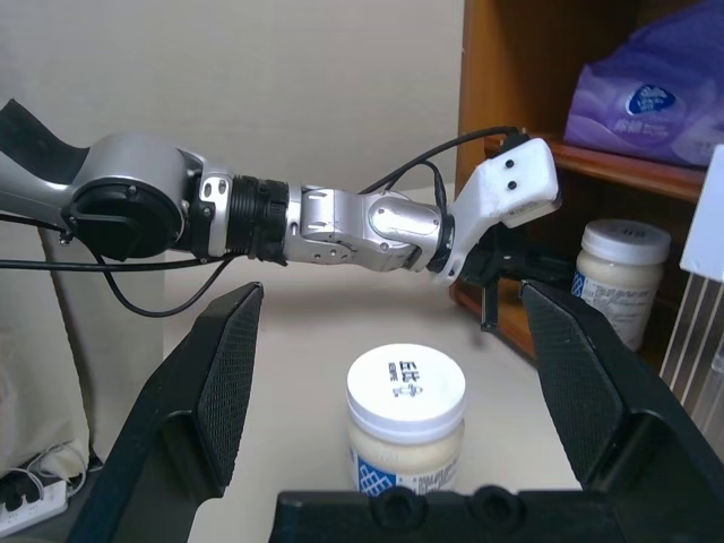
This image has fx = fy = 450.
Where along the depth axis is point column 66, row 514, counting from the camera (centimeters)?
94.2 cm
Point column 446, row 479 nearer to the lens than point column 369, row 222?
yes
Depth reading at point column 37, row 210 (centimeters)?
26.7 cm
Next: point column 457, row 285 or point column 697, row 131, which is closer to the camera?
point column 697, row 131
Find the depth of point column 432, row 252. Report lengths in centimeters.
32.2 cm
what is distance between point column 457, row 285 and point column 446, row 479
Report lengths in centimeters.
24.2 cm
